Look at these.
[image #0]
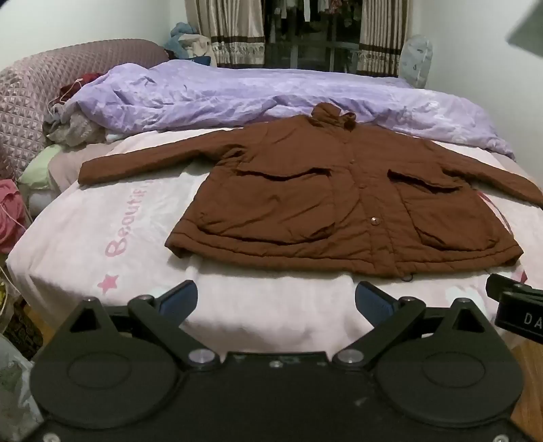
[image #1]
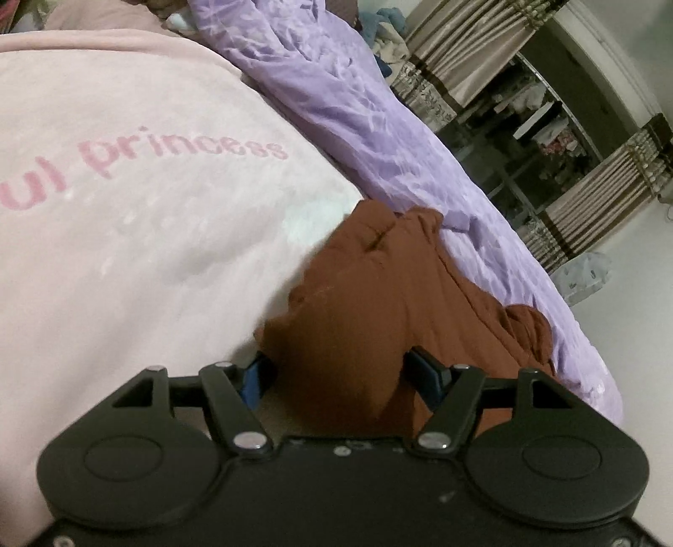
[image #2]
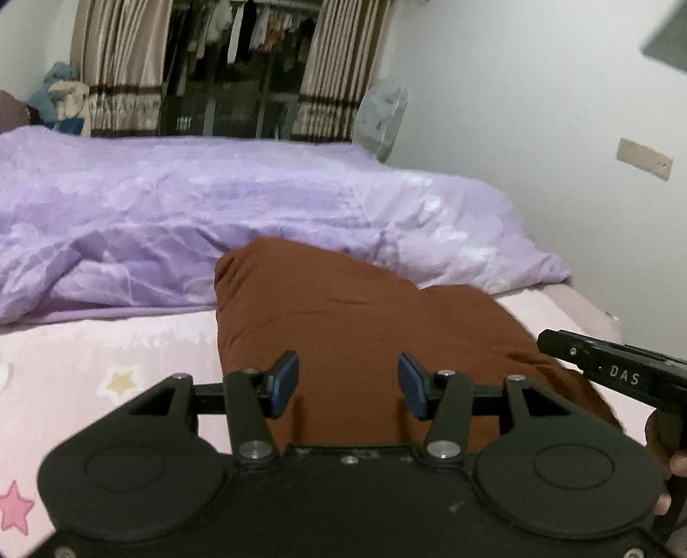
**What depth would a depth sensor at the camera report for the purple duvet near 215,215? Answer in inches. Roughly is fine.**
16 in

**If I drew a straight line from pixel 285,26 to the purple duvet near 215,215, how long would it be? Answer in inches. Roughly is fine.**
111 in

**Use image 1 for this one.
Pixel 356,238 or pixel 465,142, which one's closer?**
pixel 356,238

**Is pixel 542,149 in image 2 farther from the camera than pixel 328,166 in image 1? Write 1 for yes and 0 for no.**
1

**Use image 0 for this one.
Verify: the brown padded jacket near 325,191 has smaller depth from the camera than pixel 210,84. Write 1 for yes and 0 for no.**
1

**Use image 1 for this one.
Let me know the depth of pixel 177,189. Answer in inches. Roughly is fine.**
7 in

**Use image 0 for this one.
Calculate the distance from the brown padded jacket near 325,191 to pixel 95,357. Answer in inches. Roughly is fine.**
16 in

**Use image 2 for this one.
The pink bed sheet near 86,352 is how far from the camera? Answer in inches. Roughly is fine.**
10 in

